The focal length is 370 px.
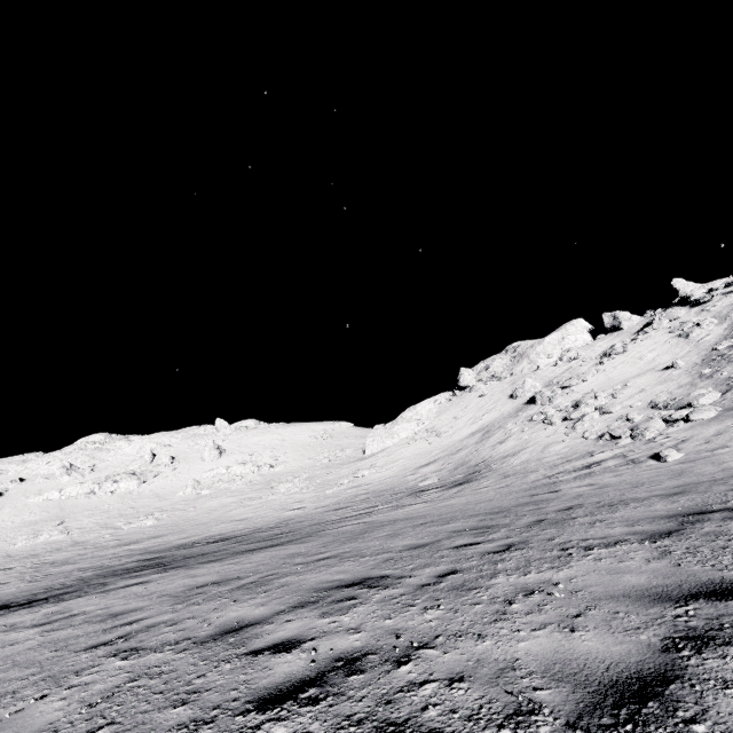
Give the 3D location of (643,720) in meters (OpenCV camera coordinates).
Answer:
(1.35, 1.74, 1.79)

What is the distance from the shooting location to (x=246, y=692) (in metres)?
2.84

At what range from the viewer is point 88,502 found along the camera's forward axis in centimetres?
4178

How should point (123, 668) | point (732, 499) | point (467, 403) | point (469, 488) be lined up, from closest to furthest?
point (123, 668) < point (732, 499) < point (469, 488) < point (467, 403)

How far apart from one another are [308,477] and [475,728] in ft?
137

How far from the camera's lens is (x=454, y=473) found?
88.4ft

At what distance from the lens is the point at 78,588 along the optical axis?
12.5 metres

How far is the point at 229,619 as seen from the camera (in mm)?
4891

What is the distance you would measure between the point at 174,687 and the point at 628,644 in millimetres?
3634

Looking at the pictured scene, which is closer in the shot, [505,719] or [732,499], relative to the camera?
[505,719]

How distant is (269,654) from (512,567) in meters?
3.01

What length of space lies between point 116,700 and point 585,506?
9.23 m

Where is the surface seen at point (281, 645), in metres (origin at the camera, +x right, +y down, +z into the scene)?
(-0.85, 2.77, 3.65)

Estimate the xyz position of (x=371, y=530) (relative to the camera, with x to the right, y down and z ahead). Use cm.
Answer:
(17, 540, 1204)

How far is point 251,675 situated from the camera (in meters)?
3.12

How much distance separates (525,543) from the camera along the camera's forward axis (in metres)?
5.96

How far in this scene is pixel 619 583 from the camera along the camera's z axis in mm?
3504

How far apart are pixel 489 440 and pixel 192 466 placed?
40087mm

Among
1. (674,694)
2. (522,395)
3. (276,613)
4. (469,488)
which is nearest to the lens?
(674,694)

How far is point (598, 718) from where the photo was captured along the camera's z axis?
186cm

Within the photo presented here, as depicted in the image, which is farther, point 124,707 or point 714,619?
point 124,707

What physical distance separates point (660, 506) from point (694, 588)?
4.96 metres

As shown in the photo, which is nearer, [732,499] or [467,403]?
[732,499]
